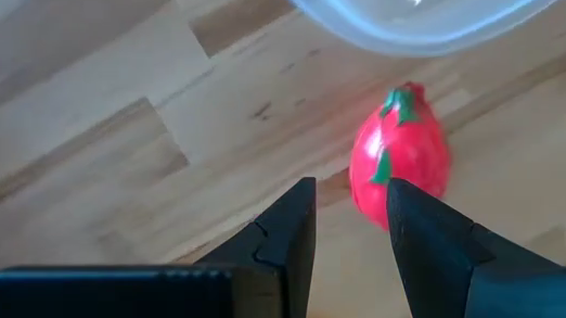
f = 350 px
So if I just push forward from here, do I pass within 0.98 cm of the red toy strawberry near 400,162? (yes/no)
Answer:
no
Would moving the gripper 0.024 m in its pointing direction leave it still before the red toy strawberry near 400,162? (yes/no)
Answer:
yes
